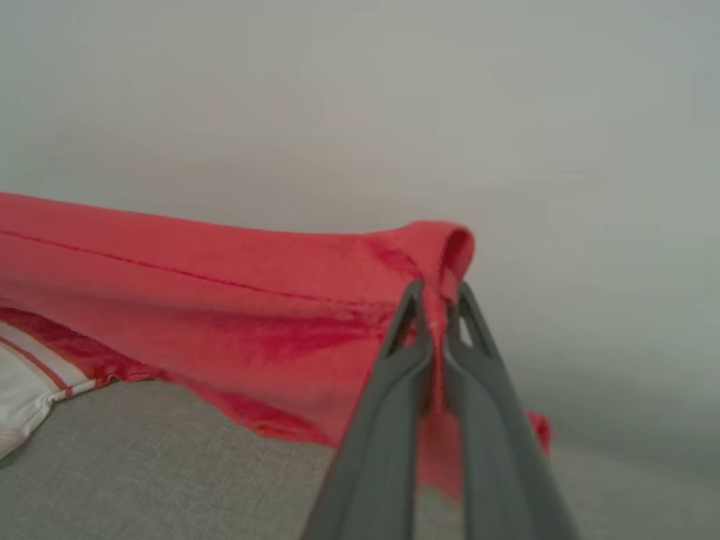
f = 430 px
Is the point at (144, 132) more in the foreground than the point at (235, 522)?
No.

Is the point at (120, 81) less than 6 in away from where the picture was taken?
No.

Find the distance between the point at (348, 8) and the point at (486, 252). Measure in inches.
~6.8 in.

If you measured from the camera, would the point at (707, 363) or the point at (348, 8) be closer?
The point at (348, 8).

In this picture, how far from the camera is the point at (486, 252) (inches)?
~11.6 in.

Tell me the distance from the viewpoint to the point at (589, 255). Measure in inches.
~10.5 in.

